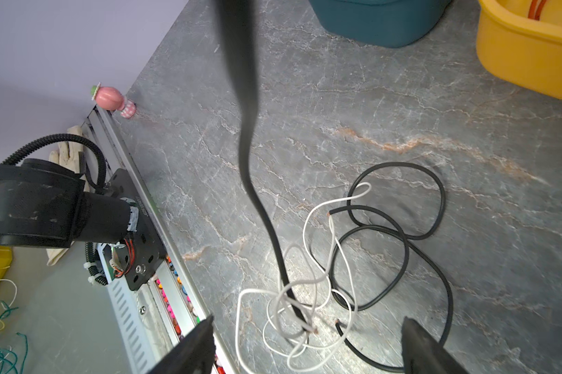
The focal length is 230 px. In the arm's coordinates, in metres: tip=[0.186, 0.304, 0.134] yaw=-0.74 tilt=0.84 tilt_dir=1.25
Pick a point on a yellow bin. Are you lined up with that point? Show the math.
Yellow bin: at (558, 55)
Going straight down, the gripper lands at: (363, 298)
Offset right in the picture ≈ 0.139 m
Offset up in the picture ≈ 0.140 m
Picture right, in the arm's axes = (cos(yaw), sin(yaw)) = (cos(-0.74), sin(-0.74)) = (0.738, -0.674)
Picture up, in the arm's axes = (-sin(yaw), cos(yaw)) = (0.674, 0.738)
Move = offset right * picture right + offset up * picture up = 0.139 * (0.738, -0.674) + 0.140 * (0.674, 0.738) = (0.197, 0.010) m
Target = tip + move = (0.186, 0.304) + (0.197, 0.010) = (0.383, 0.314) m
Length of the move = sqrt(0.197^2 + 0.010^2) = 0.197 m
Lined up (within 0.02 m)? 0.197 >= 0.02, so no
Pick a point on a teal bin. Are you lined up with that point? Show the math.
Teal bin: at (387, 23)
Going straight down, the gripper lands at: (363, 298)
Offset right in the picture ≈ 0.046 m
Offset up in the picture ≈ 0.223 m
Picture right, in the arm's axes = (cos(yaw), sin(yaw)) = (cos(-0.74), sin(-0.74)) = (0.738, -0.674)
Picture up, in the arm's axes = (-sin(yaw), cos(yaw)) = (0.674, 0.738)
Move = offset right * picture right + offset up * picture up = 0.046 * (0.738, -0.674) + 0.223 * (0.674, 0.738) = (0.184, 0.134) m
Target = tip + move = (0.186, 0.304) + (0.184, 0.134) = (0.370, 0.438) m
Length of the move = sqrt(0.184^2 + 0.134^2) = 0.228 m
Lined up (within 0.02 m)? 0.228 >= 0.02, so no
